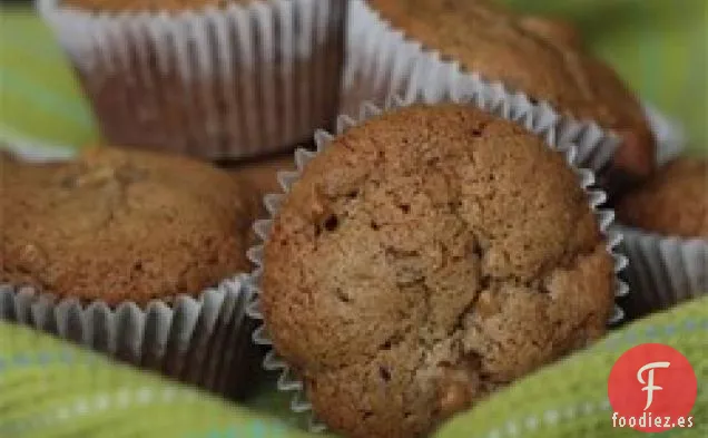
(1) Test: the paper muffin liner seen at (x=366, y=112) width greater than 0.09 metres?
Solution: No.
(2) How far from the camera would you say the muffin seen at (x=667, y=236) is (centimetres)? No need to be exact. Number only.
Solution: 38
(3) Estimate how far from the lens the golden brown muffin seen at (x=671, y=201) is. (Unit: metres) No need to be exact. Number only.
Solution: 0.39
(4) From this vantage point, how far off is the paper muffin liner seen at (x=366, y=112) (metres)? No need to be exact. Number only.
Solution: 0.35
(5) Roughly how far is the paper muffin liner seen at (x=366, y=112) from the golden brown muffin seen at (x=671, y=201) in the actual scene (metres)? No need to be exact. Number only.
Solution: 0.08
